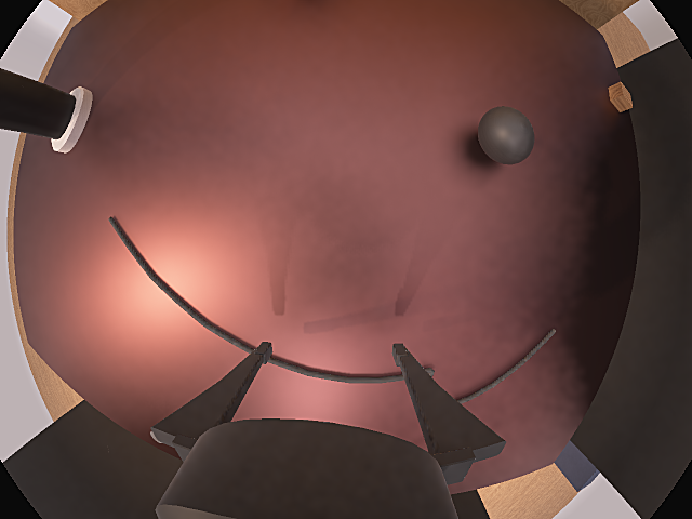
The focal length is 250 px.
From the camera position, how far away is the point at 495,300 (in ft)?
0.558

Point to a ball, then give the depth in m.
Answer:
(506, 135), 0.119 m

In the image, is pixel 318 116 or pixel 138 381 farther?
pixel 138 381

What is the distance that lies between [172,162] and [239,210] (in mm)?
80

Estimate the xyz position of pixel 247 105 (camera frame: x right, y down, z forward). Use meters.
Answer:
(-0.075, -0.117, 0.153)

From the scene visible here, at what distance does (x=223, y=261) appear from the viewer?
6.59 inches

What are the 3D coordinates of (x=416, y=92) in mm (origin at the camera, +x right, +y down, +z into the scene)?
(53, -125, 152)

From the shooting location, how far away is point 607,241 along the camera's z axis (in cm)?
16.3

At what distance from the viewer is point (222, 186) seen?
6.33 inches

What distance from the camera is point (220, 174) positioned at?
16.0cm

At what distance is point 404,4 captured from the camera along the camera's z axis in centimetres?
13.9

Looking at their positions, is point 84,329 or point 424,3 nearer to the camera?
point 424,3

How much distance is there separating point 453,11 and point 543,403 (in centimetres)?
42.5

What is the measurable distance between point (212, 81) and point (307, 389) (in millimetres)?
268

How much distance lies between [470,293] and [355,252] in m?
0.093

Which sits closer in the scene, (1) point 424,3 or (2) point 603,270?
(1) point 424,3

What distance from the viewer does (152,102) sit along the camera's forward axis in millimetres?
150

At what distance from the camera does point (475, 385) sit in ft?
0.589
